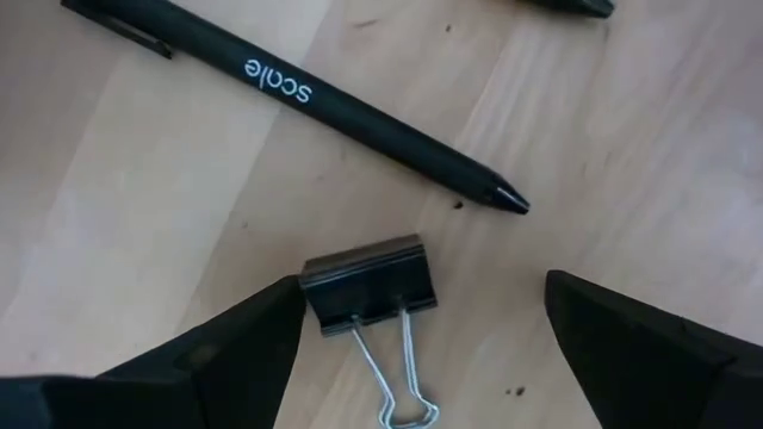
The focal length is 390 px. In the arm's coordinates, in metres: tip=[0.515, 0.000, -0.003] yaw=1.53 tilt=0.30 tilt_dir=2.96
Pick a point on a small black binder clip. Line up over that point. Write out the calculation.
Small black binder clip: at (364, 283)
Going straight down, the gripper lands at: (420, 286)
Error right in the image ≈ -0.016 m
Error up in the image ≈ 0.004 m
Image right, in the arm's axes = (cos(yaw), sin(yaw)) = (cos(1.53), sin(1.53)) = (0.041, 0.999)
Image up, in the arm's axes = (-sin(yaw), cos(yaw)) = (-0.999, 0.041)
Move = error right * image right + error up * image up = -0.016 * (0.041, 0.999) + 0.004 * (-0.999, 0.041) = (-0.005, -0.016) m
Goal = tip + move = (0.515, 0.000) + (-0.005, -0.016) = (0.510, -0.016) m
Distance to move = sqrt((-0.005)^2 + (-0.016)^2) = 0.017 m
Already lined up (within 0.02 m)? 0.017 < 0.02, so yes
